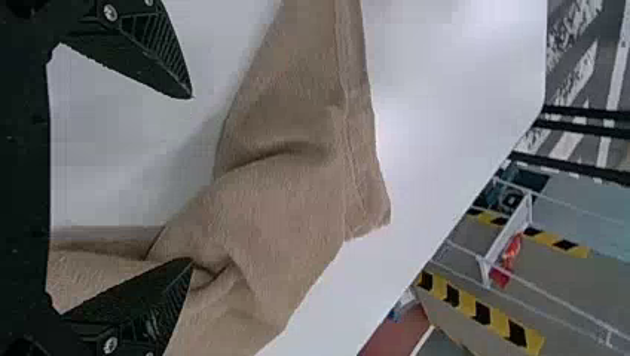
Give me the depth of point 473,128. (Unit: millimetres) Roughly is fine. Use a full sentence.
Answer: From the viewpoint of this photo, point 473,128 is 511 millimeters away.
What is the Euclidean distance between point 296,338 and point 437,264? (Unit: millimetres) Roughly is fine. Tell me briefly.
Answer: Going straight from point 296,338 to point 437,264 covers 1960 millimeters.
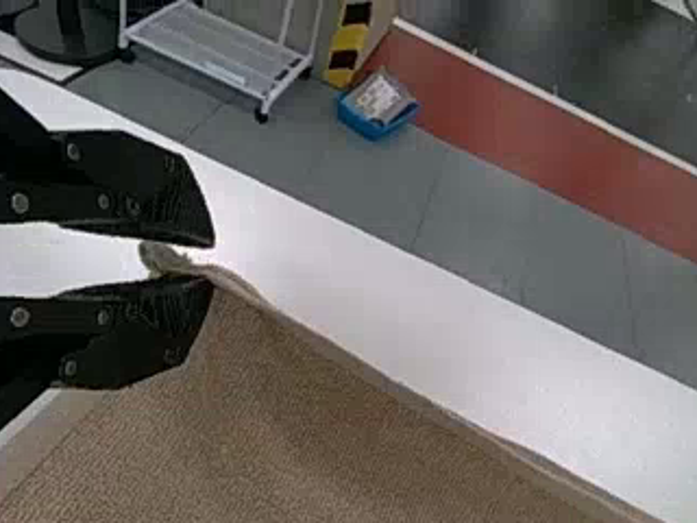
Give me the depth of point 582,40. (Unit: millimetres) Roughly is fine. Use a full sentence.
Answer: From the viewpoint of this photo, point 582,40 is 3432 millimeters away.
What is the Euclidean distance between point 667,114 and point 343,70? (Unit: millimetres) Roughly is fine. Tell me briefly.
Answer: Going straight from point 667,114 to point 343,70 covers 2408 millimeters.
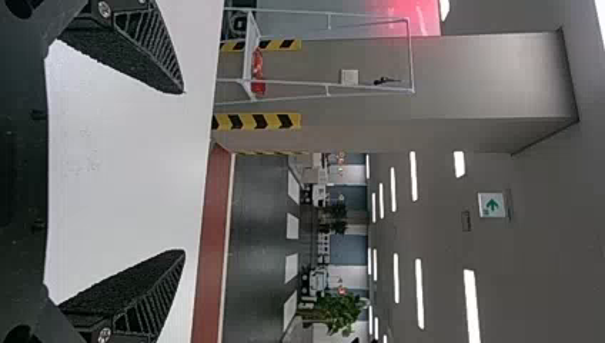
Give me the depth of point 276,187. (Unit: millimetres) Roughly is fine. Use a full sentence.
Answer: From the viewpoint of this photo, point 276,187 is 5519 millimeters away.
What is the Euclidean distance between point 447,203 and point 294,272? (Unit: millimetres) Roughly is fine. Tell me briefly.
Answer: Going straight from point 447,203 to point 294,272 covers 4434 millimeters.
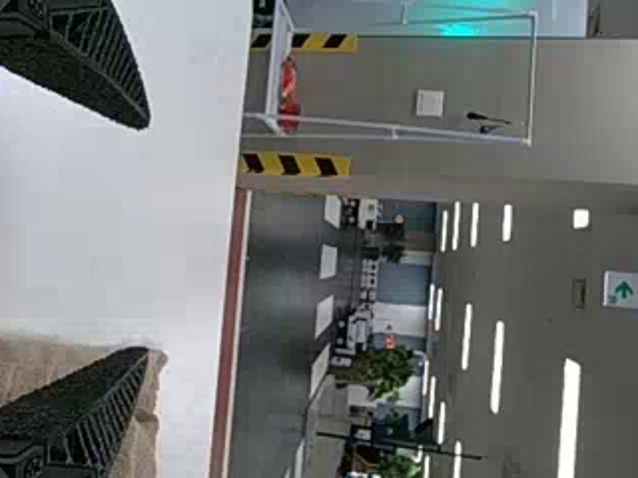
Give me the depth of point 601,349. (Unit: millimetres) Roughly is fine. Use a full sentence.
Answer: From the viewpoint of this photo, point 601,349 is 3287 millimeters away.
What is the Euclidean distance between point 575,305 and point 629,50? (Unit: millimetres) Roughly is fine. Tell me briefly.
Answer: Going straight from point 575,305 to point 629,50 covers 2442 millimeters.
